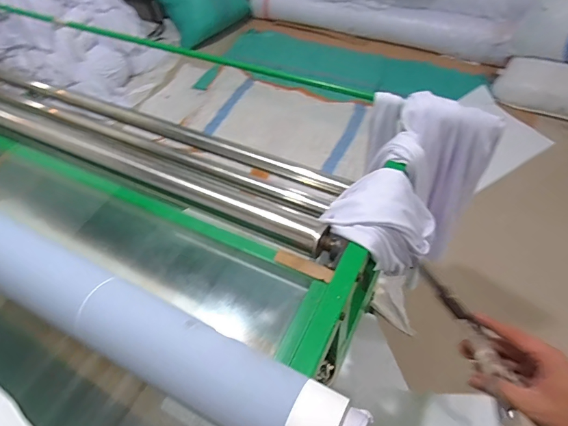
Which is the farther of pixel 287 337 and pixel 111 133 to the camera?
pixel 111 133

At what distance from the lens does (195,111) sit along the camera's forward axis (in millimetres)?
2242

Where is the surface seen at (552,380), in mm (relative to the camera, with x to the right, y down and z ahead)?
(271, 169, 395)

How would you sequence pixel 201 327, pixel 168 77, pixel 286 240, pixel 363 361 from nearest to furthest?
pixel 201 327
pixel 286 240
pixel 363 361
pixel 168 77

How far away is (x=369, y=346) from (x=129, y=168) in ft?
3.201

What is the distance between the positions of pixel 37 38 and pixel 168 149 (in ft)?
4.732

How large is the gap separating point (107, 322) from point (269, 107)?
1.802m

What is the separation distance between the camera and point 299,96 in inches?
84.15

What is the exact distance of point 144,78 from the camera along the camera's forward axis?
2392mm

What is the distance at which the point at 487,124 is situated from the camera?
33.07 inches

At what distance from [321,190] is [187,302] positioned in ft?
1.715

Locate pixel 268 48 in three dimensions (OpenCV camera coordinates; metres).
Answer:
(-0.089, -0.948, 2.259)

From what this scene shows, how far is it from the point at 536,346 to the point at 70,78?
7.567 feet

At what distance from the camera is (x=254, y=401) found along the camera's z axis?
535mm

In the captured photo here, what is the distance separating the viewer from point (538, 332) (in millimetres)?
1942

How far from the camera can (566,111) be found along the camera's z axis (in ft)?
6.177

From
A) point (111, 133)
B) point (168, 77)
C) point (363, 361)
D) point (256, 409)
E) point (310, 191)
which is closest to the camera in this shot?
point (256, 409)

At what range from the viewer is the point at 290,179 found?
98.5 centimetres

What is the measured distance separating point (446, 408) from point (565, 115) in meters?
1.628

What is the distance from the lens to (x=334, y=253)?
75.7 cm

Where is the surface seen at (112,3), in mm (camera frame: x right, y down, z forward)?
(-984, -1200, 2241)

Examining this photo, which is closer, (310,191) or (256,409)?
(256,409)
